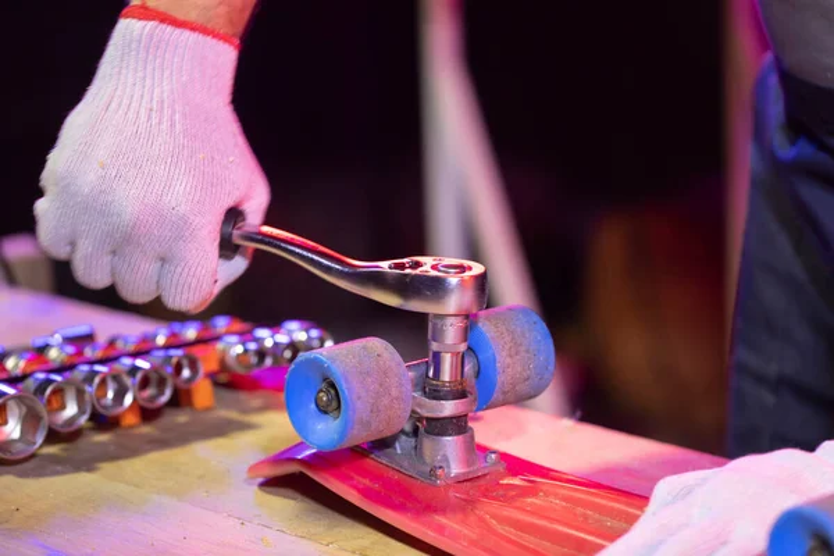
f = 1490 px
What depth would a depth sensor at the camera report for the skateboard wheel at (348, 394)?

64.6 centimetres

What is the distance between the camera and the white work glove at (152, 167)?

74.5 centimetres

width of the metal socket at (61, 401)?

2.5 centimetres

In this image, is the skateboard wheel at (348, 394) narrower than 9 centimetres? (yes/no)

Yes

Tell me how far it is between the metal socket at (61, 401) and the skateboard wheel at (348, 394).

20.5 centimetres

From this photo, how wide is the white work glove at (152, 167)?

11.2 centimetres

